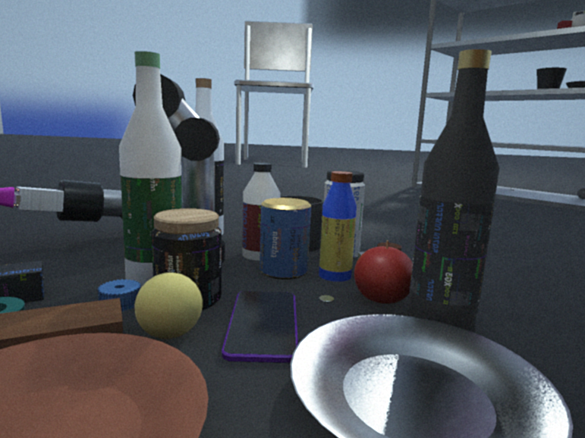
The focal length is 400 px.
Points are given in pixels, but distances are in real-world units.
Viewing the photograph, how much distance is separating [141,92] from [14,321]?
0.288m

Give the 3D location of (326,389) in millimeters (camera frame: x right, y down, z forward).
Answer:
(28, 140, 333)

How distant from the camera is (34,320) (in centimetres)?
38.2

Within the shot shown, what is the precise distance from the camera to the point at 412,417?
31.2 cm

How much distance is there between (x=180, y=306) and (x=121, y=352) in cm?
6.4

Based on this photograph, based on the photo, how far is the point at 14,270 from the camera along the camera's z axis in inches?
19.00

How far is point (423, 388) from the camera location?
13.72 inches

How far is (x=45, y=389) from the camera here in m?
0.326

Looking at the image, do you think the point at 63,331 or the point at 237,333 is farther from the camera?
the point at 237,333

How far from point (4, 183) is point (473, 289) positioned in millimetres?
1457

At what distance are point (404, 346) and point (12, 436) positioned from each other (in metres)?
0.331

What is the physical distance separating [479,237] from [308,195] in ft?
3.104

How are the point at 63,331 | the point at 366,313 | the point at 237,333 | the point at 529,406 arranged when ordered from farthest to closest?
the point at 366,313 → the point at 237,333 → the point at 63,331 → the point at 529,406

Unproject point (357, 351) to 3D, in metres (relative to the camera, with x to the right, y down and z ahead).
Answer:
(0.064, 0.129, 0.395)

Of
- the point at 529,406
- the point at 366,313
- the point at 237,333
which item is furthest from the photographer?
the point at 366,313

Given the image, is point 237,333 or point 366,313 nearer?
point 237,333

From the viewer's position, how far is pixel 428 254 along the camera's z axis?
0.437 m

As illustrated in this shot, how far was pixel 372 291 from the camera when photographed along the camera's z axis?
50.0 cm

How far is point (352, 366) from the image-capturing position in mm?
376

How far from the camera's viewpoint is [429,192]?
0.429m

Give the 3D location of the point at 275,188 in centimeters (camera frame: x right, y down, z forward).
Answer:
(-2.9, -5.1, 66.6)

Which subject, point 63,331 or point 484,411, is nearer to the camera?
point 484,411

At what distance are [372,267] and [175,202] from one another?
26.6 centimetres
